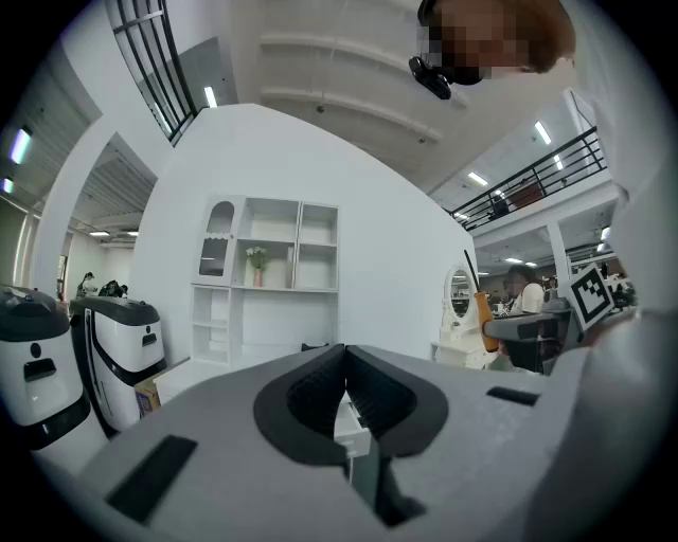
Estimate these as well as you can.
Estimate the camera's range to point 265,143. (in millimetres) I'd say 1301 mm.
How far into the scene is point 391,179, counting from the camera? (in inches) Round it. Looks like 64 in.
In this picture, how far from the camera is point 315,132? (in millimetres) Somewhere near 1488 mm.
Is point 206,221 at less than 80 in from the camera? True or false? true
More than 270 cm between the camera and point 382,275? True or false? false
